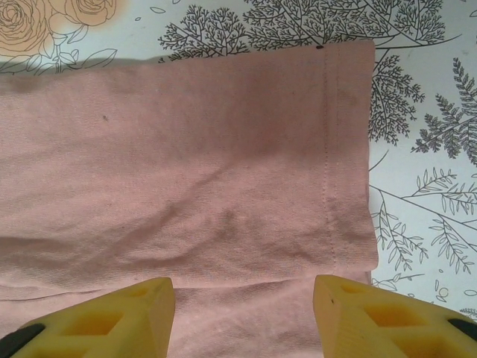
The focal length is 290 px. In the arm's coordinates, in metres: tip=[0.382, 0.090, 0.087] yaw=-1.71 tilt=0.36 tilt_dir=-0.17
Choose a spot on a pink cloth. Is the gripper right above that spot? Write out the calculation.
Pink cloth: pixel (211, 174)
Spot straight below the gripper: (241, 231)
Error right in the picture: about -0.016 m
Error up in the picture: about 0.033 m
Picture right, in the arm's axes = (cos(yaw), sin(yaw)) = (cos(-1.71), sin(-1.71)) = (-0.139, -0.990)
Picture up, in the arm's axes = (-sin(yaw), cos(yaw)) = (0.990, -0.139)
Move = error right * picture right + error up * picture up = -0.016 * (-0.139, -0.990) + 0.033 * (0.990, -0.139) = (0.035, 0.011) m
Goal = tip + move = (0.382, 0.090) + (0.035, 0.011) = (0.417, 0.101) m
Distance to move = sqrt(0.035^2 + 0.011^2) = 0.037 m
Lined up (within 0.02 m)? 0.037 >= 0.02, so no
